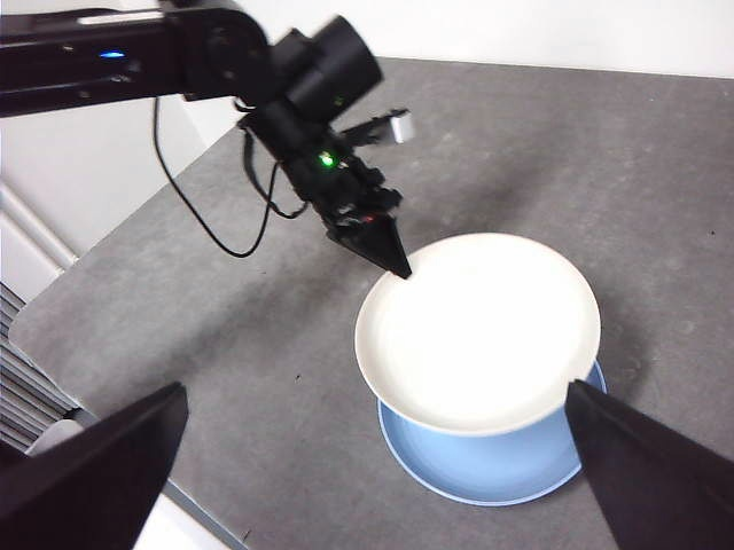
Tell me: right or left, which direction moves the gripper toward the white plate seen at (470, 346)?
Right
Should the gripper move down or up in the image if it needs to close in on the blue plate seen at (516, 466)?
Down
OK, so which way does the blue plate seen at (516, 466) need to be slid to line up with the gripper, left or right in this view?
Left
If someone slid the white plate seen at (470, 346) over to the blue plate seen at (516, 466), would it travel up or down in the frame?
Down
